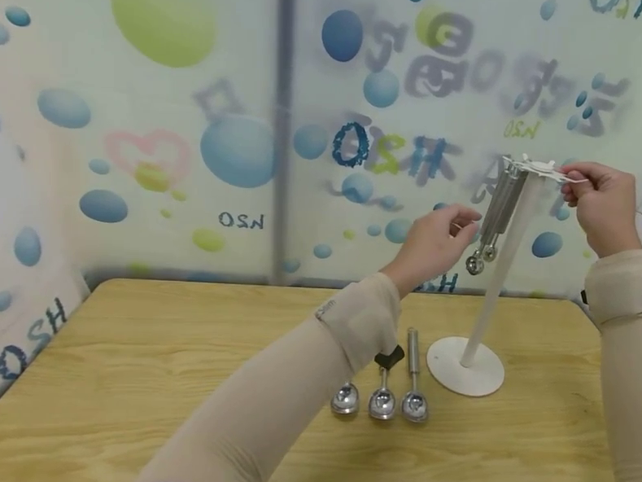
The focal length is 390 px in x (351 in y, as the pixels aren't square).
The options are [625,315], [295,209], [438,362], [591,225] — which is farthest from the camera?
[295,209]

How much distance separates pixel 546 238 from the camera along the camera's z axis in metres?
0.750

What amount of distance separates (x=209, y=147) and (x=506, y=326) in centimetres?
65.8

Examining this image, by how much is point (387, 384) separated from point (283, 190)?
39.7 centimetres

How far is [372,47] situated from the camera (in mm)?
600

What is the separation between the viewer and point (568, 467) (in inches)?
18.42

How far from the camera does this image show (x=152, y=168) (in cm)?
69.6

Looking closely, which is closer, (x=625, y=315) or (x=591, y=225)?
(x=625, y=315)

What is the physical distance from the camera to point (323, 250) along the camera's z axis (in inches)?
30.74

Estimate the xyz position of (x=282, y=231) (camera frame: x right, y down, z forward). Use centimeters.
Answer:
(-6.8, -1.8, 74.7)

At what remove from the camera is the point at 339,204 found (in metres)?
0.734

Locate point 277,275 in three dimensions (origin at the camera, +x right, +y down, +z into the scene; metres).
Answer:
(-0.083, 0.076, 0.794)

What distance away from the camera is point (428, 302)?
2.514 feet

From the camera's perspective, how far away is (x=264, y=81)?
60.0 cm

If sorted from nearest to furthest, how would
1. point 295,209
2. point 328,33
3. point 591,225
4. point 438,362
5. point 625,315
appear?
point 625,315
point 591,225
point 328,33
point 438,362
point 295,209

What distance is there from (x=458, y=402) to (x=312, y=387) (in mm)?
342

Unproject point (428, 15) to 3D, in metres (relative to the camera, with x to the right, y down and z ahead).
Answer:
(0.159, -0.370, 0.566)

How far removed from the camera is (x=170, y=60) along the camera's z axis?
598mm

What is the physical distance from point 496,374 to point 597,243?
1.114ft

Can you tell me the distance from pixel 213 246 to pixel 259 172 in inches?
7.61

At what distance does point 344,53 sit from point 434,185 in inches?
11.11

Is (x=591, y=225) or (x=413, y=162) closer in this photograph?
(x=591, y=225)

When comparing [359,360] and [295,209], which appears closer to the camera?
[359,360]
